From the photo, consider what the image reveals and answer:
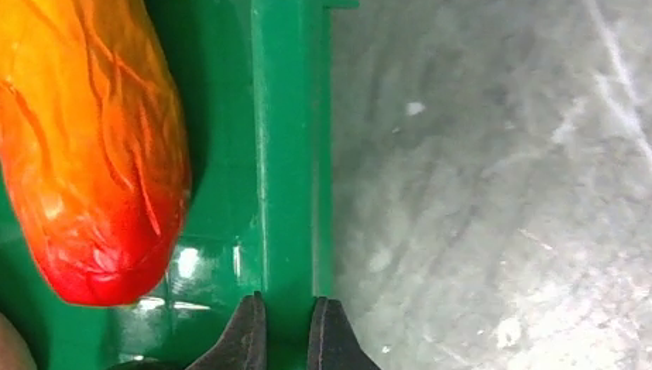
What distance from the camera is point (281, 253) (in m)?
0.129

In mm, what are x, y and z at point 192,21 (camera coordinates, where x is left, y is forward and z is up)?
(40, 187, 48)

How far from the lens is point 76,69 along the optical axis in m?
0.157

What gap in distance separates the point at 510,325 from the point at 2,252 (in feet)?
0.600

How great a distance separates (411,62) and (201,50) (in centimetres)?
6.3

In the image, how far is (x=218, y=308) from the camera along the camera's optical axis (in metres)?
0.207

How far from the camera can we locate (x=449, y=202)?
18.1cm

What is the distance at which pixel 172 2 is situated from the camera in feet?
0.614

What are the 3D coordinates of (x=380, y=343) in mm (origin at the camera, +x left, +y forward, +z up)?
(-18, 199, -53)

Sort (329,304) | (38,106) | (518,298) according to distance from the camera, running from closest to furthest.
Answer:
(329,304) < (38,106) < (518,298)

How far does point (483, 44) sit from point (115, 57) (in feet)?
0.318

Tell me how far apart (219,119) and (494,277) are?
0.097m

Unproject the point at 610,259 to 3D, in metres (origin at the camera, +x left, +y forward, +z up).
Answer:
(-0.079, 0.169, -0.021)

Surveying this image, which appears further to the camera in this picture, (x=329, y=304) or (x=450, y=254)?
(x=450, y=254)

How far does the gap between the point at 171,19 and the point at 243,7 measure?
0.023 m

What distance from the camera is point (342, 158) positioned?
0.189 metres

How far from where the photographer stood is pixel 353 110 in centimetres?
18.4

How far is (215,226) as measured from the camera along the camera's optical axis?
7.89 inches

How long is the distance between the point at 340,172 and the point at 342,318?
72 millimetres

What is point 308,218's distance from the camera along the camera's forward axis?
0.129 meters

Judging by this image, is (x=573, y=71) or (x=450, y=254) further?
(x=450, y=254)

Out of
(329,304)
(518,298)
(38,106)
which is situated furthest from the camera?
(518,298)
